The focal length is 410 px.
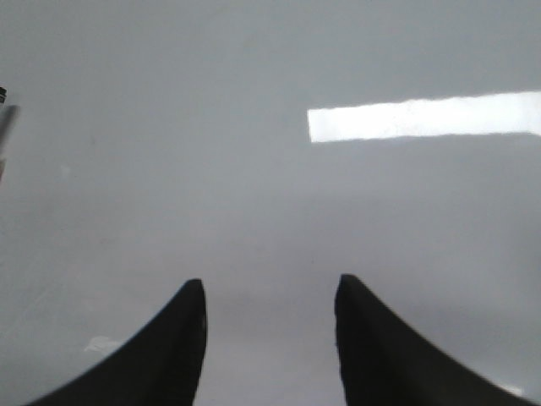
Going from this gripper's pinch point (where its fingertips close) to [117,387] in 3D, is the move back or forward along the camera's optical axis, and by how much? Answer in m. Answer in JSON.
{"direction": "back", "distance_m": 0.052}

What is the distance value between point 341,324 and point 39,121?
334 millimetres

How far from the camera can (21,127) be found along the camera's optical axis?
0.351 metres

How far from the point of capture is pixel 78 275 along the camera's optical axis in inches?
11.94

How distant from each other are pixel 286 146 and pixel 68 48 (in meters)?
0.219

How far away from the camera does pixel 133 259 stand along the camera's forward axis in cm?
29.5

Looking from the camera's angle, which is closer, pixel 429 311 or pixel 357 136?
pixel 429 311

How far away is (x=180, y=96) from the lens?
0.320 m

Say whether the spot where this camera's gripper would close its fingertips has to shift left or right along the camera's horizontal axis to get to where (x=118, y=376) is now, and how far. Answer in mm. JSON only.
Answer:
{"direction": "left", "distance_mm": 26}

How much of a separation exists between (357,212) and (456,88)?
4.02 inches

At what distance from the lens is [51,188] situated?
32.8 centimetres

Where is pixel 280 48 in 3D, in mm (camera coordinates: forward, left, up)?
(308, -5, 108)

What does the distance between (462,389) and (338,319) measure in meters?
0.049

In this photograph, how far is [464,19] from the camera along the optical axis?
0.913ft

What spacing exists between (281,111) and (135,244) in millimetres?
141

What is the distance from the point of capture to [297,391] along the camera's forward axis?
24.9cm

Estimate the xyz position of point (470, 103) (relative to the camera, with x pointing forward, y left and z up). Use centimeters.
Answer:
(26.4, -12.4, 5.7)

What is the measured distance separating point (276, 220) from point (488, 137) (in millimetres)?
141

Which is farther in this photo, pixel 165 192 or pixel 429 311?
pixel 165 192

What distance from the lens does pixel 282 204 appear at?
278 millimetres

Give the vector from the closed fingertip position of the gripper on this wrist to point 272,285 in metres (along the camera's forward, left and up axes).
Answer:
(0.149, 0.001, -0.027)

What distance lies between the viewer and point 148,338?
0.082m

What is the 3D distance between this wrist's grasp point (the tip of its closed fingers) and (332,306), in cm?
14.7

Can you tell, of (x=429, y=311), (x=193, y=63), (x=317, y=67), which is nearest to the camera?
(x=429, y=311)

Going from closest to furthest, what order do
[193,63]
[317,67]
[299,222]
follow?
[299,222], [317,67], [193,63]

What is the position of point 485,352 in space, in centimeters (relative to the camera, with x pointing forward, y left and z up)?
(23.0, -11.7, -8.7)

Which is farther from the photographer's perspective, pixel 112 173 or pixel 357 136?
pixel 112 173
